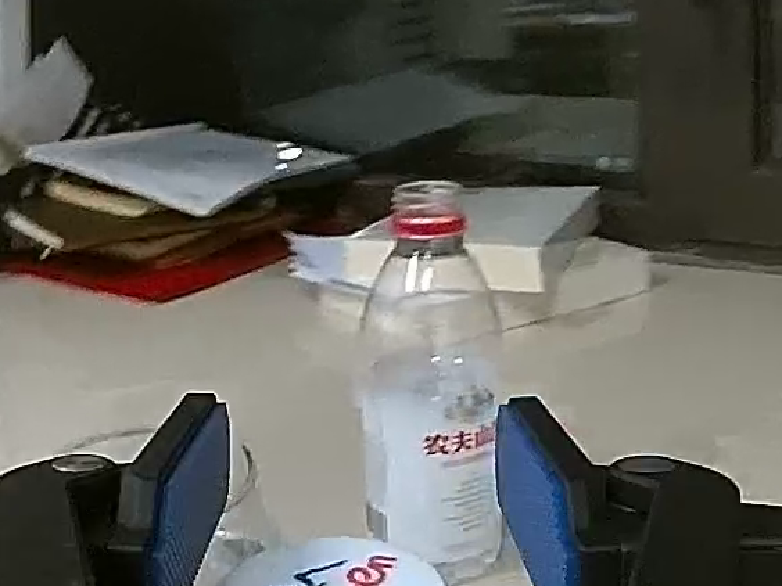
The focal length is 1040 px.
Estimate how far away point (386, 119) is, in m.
1.136
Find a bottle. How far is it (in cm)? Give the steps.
Pixel: (433, 317)
Edges: (358, 383), (498, 381)
Apparent span = sqrt((498 - 358)**2 + (383 - 381)**2) = 140 px
True span ~ 5.9 cm
Depth = focal length * true span / apparent span = 1040 * 5.9 / 140 = 43.8 cm
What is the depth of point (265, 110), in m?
1.241
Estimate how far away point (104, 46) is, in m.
1.087
